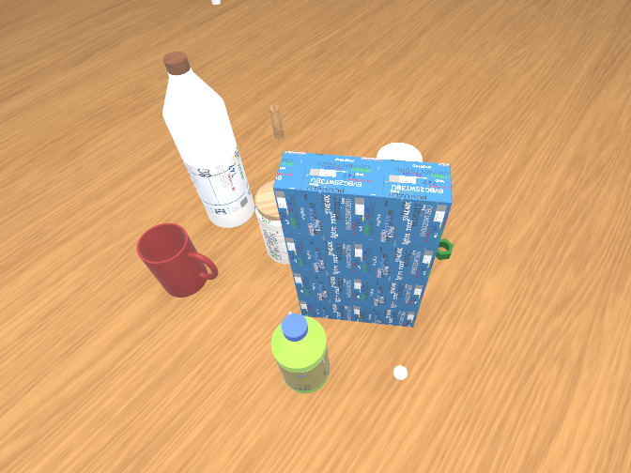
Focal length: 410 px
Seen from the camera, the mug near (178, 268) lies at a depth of 635mm.
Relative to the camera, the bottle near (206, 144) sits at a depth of 613mm.
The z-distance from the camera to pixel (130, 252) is 757mm.
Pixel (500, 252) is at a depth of 699mm.
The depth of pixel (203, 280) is 699mm.
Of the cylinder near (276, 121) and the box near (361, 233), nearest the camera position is the box.
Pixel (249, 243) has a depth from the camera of 751mm.
